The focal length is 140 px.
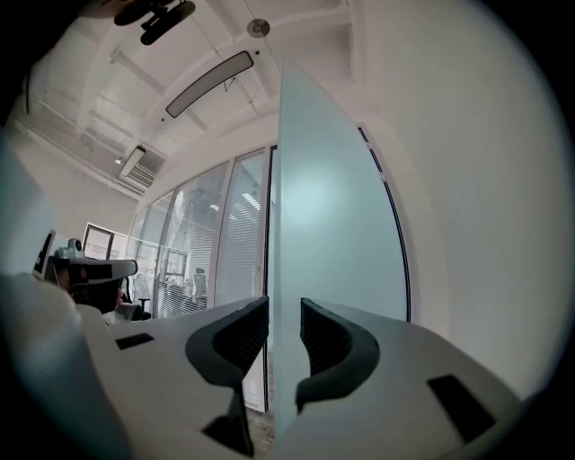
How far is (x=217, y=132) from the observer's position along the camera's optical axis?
1.83 m

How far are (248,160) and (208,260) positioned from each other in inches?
41.65

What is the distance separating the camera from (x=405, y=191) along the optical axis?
70.4 centimetres

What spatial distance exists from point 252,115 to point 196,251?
6.552 ft

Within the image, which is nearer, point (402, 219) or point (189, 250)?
point (402, 219)

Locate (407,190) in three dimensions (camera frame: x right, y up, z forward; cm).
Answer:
(80.3, 26.4, 70.1)

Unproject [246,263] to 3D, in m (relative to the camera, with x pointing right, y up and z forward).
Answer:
(-0.287, -0.240, 0.955)

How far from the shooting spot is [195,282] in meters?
1.06

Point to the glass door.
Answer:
(332, 207)

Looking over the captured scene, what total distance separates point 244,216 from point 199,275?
675 mm

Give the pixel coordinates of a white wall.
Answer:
(468, 181)

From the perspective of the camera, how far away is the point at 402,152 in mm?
775

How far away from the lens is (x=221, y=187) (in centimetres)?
129.9

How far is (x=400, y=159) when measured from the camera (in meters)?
0.77

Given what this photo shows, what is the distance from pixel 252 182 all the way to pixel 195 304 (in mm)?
1223

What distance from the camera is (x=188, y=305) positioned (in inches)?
40.44

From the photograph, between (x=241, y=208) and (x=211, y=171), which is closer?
(x=241, y=208)

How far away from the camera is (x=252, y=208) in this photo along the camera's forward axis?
107.9 cm

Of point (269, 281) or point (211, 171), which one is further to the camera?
point (211, 171)
